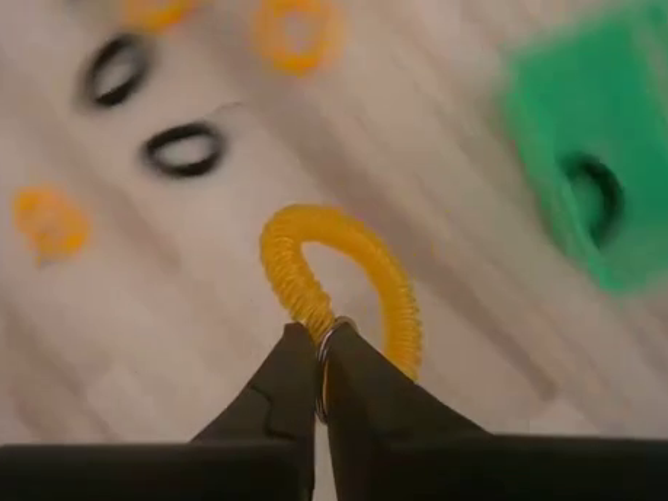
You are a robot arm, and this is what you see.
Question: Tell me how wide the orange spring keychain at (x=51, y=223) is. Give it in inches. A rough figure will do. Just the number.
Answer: 2

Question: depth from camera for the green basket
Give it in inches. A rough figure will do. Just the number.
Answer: 12

